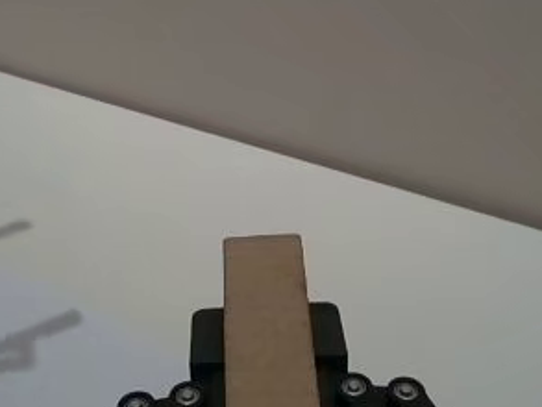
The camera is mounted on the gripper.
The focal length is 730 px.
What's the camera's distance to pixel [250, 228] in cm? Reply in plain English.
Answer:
The distance from the camera to pixel [250, 228] is 43.2 cm.
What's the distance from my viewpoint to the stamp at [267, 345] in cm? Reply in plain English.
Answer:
Along the camera's viewing axis, the stamp at [267, 345] is 15.0 cm out.
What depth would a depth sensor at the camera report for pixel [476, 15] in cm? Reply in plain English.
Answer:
The range from the camera to pixel [476, 15] is 37.7 cm.
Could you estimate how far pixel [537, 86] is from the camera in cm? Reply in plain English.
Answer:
The camera sees pixel [537, 86] at a depth of 38.6 cm.
